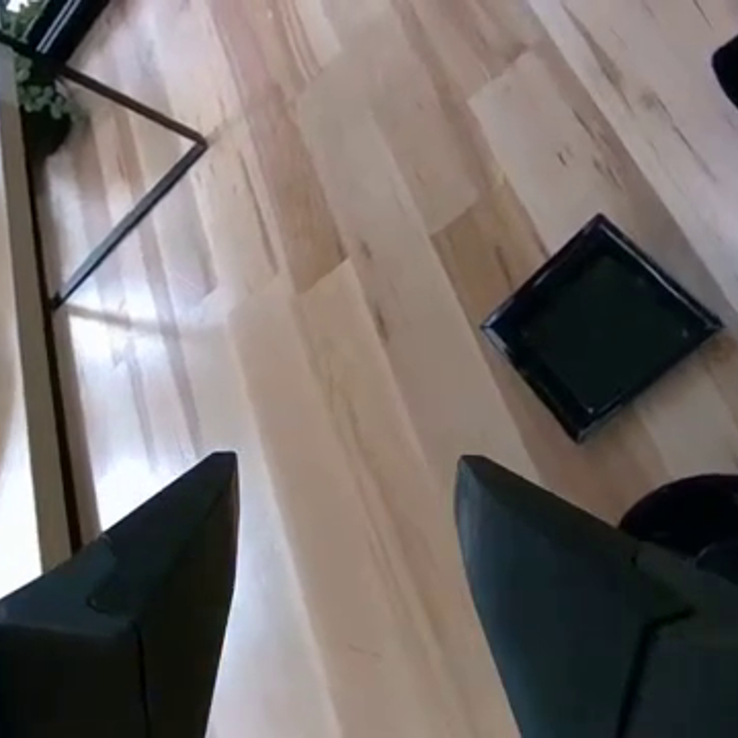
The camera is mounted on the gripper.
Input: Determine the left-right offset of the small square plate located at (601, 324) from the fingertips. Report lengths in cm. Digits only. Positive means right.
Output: 10.8
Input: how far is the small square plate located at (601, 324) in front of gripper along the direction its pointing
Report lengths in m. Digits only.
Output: 0.154
